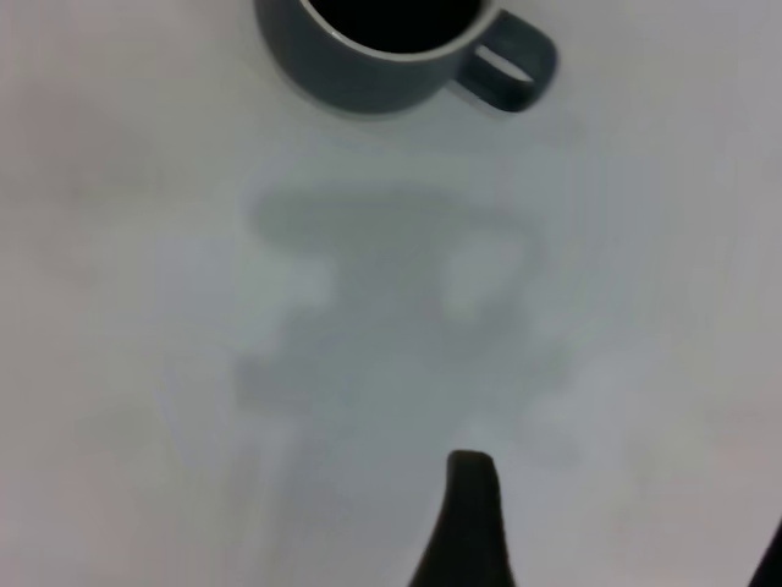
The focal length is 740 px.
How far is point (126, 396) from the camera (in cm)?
33.1
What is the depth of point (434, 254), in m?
0.356
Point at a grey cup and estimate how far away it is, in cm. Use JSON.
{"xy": [379, 60], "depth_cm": 25.6}
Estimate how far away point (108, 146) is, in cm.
32.3
